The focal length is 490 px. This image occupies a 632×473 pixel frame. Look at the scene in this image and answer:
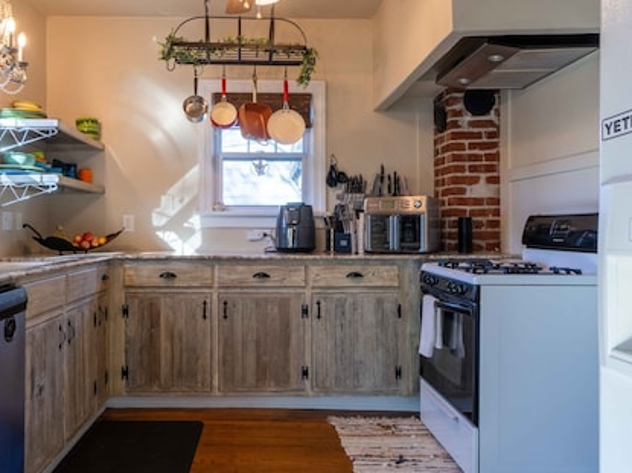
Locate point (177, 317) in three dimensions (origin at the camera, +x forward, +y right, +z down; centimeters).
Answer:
(285, -83, 48)

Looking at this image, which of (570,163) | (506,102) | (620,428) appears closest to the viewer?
(620,428)

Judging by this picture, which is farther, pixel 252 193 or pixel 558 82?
pixel 252 193

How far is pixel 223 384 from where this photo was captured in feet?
9.46

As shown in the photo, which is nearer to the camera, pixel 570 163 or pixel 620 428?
pixel 620 428

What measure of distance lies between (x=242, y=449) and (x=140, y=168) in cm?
204

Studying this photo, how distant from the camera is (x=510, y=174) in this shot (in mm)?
3249

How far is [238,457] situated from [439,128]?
2.49m

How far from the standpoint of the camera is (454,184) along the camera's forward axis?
3337 millimetres

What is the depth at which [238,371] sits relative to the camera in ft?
9.47

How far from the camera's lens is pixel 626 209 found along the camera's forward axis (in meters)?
1.09

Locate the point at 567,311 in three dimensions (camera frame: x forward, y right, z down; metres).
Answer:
(2.19, 1.05, 0.31)

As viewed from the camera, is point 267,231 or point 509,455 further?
point 267,231

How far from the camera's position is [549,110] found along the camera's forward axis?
2861 millimetres

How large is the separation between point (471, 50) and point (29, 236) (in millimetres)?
2837

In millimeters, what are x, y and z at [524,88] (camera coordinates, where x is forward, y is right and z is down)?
(3095, 1250, -899)

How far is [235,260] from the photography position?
2884mm

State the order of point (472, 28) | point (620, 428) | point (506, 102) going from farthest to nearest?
point (506, 102) > point (472, 28) > point (620, 428)

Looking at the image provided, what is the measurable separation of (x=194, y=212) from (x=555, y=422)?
8.06ft

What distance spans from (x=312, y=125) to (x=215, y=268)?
133 centimetres

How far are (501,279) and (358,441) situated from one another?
1108mm

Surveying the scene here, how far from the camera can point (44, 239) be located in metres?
2.99

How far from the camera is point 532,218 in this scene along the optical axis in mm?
2873
